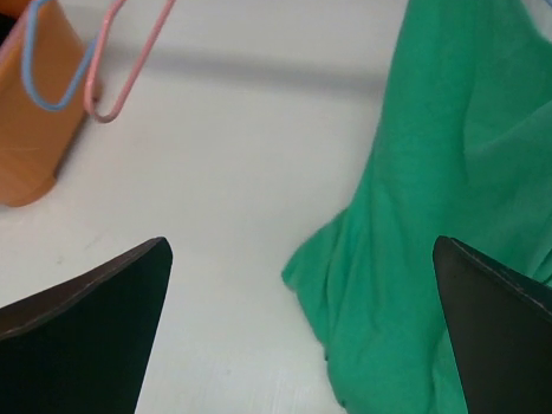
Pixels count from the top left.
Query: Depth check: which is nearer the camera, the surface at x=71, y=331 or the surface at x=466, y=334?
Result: surface at x=71, y=331
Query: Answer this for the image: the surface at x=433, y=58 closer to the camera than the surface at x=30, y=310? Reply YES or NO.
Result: NO.
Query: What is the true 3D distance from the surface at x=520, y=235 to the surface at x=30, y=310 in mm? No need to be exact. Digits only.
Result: 264
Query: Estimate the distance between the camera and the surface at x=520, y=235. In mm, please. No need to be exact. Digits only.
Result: 269
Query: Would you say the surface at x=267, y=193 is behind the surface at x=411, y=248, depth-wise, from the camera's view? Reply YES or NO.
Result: YES.
